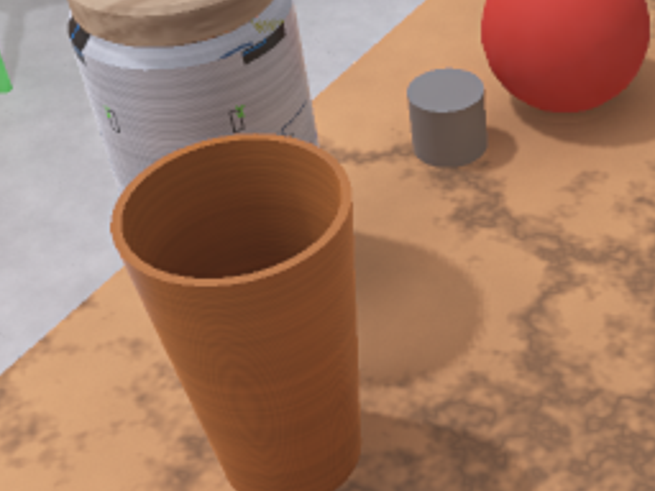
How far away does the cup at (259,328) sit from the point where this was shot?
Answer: 35.4 cm
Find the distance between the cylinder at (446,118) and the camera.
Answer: 53.6 cm
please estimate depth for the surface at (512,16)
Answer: 53.5 cm
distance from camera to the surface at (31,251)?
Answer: 182.7 cm
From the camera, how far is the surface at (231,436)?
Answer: 39.6 cm
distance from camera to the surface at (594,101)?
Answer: 54.8 cm
